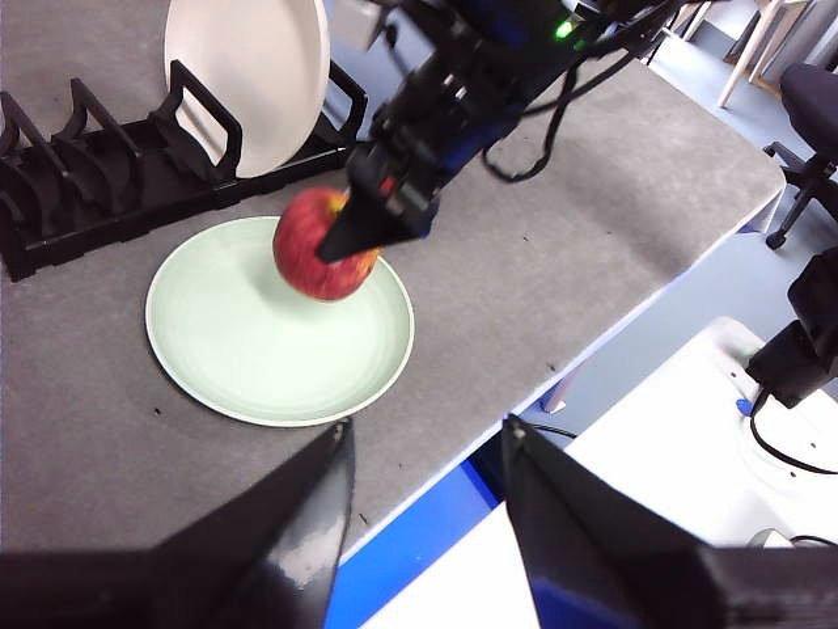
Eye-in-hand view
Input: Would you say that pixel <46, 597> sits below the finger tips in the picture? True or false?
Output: True.
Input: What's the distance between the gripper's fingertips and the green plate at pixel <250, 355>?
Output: I estimate 13.5 inches.
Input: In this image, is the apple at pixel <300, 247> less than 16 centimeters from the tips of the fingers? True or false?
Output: false
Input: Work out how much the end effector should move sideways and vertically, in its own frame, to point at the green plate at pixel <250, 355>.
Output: The gripper should go 5.3 inches left and 4.5 inches down.
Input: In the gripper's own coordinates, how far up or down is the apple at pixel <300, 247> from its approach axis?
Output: The gripper's vertical error to the apple at pixel <300, 247>, expressed in its own frame, is 1.2 inches down.
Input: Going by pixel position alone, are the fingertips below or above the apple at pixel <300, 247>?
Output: The fingertips appear below the apple at pixel <300, 247> in the shot.
